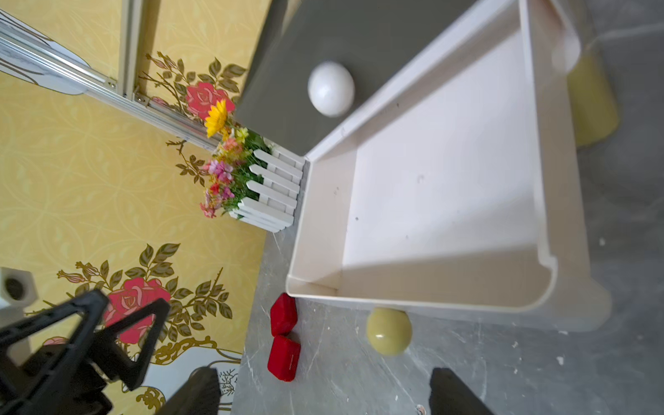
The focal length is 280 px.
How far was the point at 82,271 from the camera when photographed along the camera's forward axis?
0.540 m

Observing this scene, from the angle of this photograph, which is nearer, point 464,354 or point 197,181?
point 464,354

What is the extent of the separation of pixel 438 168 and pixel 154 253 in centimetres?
65.4

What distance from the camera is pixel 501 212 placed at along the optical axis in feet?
0.553

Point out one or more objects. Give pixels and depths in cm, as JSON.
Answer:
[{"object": "yellowish knob", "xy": [388, 332], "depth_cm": 17.1}]

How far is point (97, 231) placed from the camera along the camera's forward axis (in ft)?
1.888

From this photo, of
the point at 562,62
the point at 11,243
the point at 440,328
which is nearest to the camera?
the point at 562,62

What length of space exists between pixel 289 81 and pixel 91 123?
2.263ft

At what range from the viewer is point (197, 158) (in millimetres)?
763

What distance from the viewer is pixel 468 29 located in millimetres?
160

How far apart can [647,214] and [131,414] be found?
0.772 meters

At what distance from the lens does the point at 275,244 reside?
0.644m

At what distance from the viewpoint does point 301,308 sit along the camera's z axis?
467 mm

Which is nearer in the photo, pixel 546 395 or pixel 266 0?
pixel 546 395

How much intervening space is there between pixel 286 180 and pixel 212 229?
0.844ft

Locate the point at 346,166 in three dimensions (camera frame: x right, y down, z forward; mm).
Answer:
(14, -38, 290)

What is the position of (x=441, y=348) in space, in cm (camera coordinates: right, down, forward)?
(9.6, 11.7, 25.0)

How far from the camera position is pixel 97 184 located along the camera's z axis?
603 millimetres
